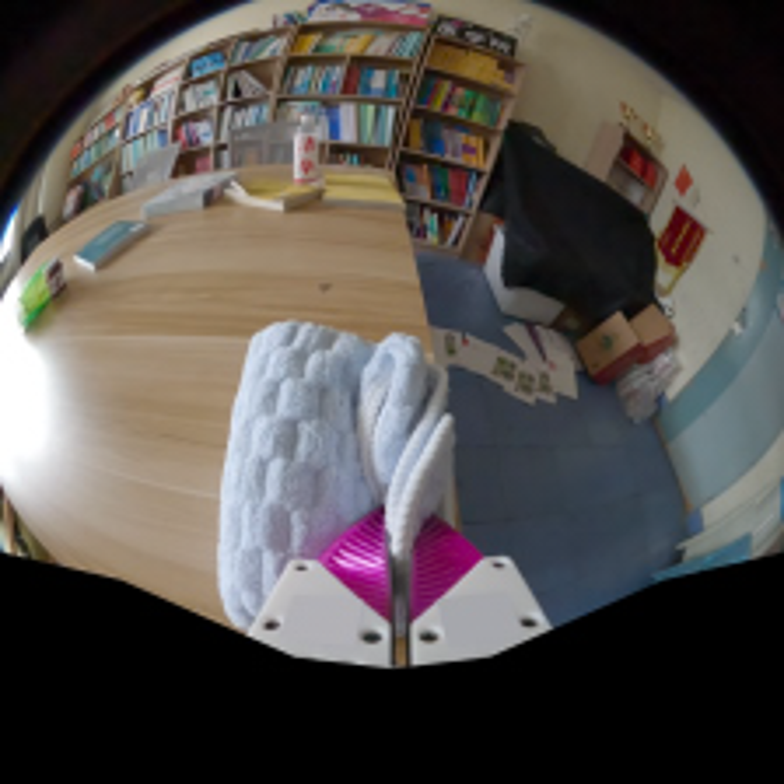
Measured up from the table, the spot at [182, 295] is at 0.0 centimeters.
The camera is 22.8 centimeters above the table.
